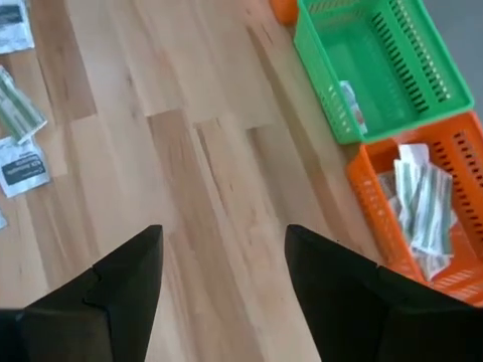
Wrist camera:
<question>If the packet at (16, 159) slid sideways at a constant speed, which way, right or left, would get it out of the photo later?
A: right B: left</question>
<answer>A</answer>
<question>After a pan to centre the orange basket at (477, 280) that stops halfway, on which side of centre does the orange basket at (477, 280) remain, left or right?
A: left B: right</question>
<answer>B</answer>
